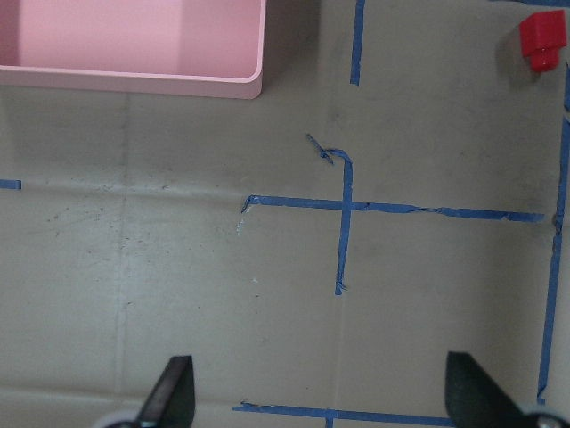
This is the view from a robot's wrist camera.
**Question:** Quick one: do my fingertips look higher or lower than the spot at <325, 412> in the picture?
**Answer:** The fingertips are higher in the picture.

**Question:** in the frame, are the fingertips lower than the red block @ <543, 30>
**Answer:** Yes.

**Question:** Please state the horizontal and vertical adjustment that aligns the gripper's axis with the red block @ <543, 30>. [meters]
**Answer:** It's 0.253 meters right and 0.216 meters up.

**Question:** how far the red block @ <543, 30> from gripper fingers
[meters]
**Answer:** 0.442 meters from the fingertips.

